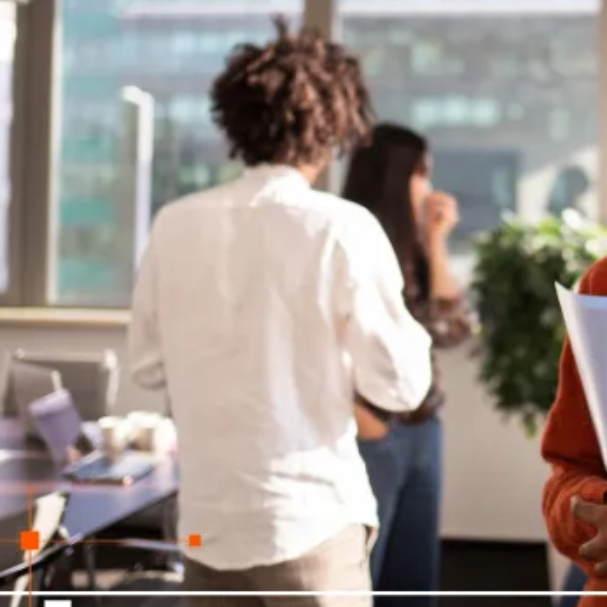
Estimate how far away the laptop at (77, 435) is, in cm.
250.2
